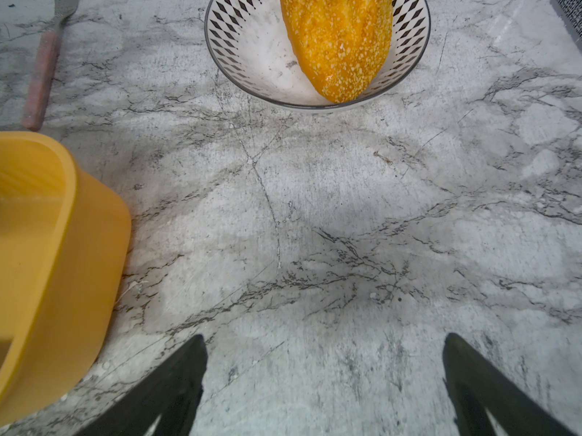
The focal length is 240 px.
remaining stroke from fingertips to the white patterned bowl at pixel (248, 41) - 10 in
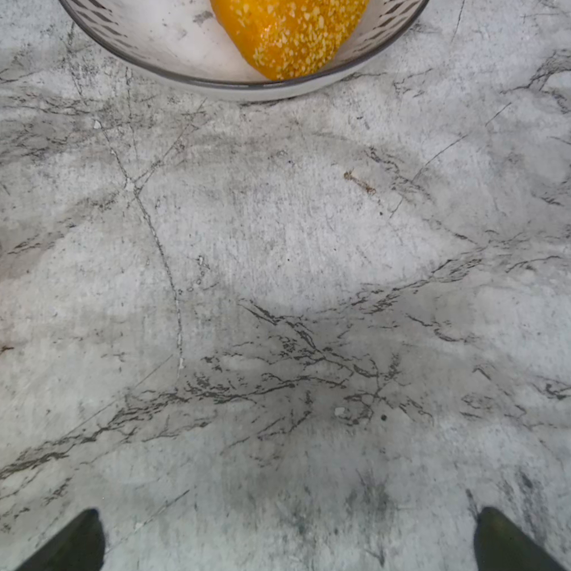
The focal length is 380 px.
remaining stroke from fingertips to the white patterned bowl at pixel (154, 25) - 8 in
